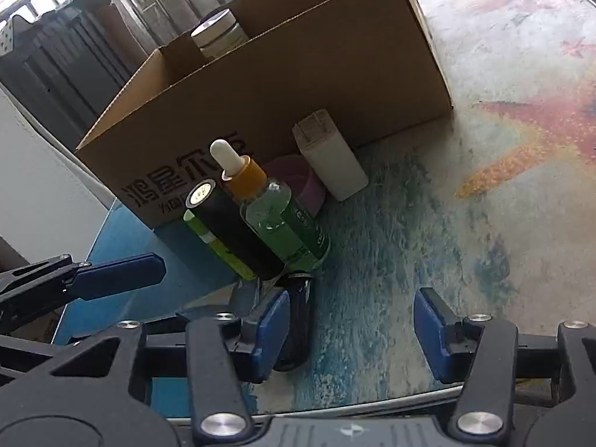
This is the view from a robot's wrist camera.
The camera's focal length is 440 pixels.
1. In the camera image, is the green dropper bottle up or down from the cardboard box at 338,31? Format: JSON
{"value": "down"}
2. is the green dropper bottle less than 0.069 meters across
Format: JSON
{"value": true}
